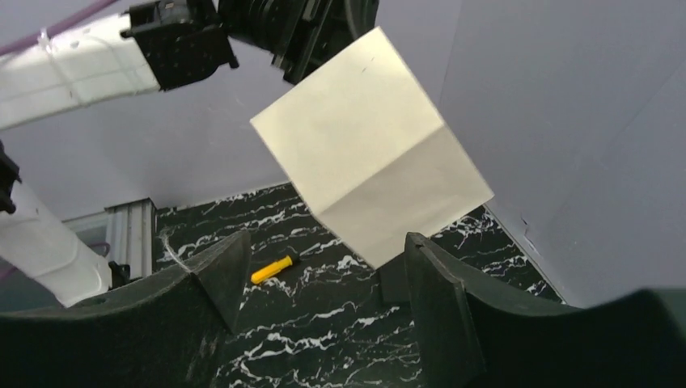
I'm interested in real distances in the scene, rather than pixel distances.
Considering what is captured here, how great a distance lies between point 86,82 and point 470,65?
2.350 feet

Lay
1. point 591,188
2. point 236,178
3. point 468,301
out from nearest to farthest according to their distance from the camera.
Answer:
point 468,301
point 591,188
point 236,178

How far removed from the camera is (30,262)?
0.40 metres

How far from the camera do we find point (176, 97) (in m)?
0.66

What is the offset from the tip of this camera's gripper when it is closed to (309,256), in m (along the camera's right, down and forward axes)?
(-0.061, 0.101, 0.556)

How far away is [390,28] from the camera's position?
2.353 ft

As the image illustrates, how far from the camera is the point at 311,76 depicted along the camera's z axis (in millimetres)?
279

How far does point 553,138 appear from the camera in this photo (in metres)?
0.62

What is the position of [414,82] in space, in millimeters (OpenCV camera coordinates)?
(53, -85, 259)

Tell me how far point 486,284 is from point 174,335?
0.249ft

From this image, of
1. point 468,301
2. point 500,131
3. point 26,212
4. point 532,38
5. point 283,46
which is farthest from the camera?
point 500,131

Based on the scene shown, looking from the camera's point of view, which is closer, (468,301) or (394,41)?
(468,301)

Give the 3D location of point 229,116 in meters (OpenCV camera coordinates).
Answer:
(-0.237, -0.168, 0.727)

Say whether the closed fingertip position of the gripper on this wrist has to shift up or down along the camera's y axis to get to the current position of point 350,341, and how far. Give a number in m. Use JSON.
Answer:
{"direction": "down", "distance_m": 0.226}

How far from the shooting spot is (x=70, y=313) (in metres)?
0.06

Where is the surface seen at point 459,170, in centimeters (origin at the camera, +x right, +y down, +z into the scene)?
(8.9, -2.1, 27.0)

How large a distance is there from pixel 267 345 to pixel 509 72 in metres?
0.67

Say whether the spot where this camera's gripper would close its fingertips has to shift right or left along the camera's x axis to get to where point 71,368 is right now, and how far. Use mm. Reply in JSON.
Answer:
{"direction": "left", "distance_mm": 35}

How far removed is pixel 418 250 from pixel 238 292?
6.9cm

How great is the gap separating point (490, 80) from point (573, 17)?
20.1 cm

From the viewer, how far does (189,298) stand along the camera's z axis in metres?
0.09

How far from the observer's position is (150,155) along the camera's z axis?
724mm

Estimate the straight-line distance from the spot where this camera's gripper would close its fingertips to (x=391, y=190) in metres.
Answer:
0.14

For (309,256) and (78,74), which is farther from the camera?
(309,256)

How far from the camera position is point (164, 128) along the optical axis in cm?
69.4

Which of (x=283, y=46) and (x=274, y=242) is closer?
(x=283, y=46)

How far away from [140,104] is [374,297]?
22.13 inches
